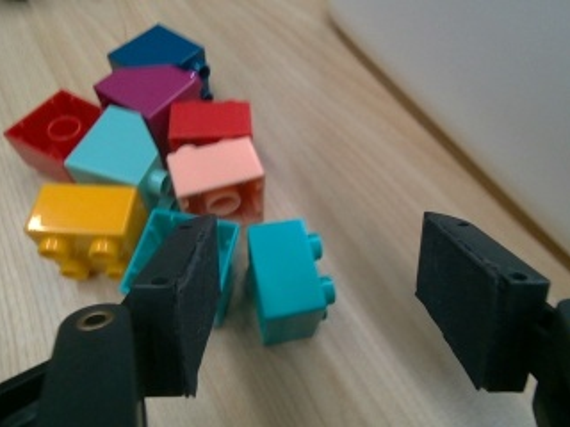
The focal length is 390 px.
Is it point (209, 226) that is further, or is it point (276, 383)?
point (276, 383)

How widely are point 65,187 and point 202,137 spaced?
0.05 meters

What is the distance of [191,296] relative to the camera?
7.5 centimetres

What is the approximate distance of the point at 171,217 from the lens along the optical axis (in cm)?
13.5

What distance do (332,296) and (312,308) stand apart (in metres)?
0.01

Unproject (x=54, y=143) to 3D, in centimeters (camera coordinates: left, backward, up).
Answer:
(9.3, -15.5, 2.8)

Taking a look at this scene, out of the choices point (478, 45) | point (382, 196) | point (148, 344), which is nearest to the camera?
point (148, 344)

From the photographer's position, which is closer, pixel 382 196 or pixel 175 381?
pixel 175 381

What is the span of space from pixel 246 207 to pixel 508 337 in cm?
10.3

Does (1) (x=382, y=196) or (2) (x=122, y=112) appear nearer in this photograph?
(2) (x=122, y=112)

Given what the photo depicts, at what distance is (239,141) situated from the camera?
0.14m

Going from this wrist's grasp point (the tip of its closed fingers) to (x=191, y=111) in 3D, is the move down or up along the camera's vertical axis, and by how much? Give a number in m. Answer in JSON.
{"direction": "up", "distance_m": 0.049}

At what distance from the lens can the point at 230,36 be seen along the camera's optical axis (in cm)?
23.0

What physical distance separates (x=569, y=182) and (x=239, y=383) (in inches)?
5.37

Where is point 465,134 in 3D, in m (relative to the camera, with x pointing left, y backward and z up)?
(-0.081, -0.172, 0.035)

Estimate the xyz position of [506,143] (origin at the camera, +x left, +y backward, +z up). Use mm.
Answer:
(-89, -154, 28)

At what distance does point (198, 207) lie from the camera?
0.471 feet

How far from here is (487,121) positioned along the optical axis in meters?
0.16

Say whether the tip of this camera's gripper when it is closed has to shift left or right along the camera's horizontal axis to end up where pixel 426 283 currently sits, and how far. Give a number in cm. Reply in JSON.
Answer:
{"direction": "right", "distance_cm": 2.7}

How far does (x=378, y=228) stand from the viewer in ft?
0.54

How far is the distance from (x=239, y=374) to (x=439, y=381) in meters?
0.07

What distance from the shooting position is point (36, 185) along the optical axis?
0.542ft

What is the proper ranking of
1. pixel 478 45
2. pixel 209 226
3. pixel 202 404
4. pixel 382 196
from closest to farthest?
pixel 209 226 → pixel 202 404 → pixel 478 45 → pixel 382 196

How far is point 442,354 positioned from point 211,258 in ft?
0.32

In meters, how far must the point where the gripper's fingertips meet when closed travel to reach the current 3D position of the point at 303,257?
0.01

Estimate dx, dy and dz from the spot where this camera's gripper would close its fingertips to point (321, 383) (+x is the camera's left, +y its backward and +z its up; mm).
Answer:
(-3, -18, -49)

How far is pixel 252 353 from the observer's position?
134 mm
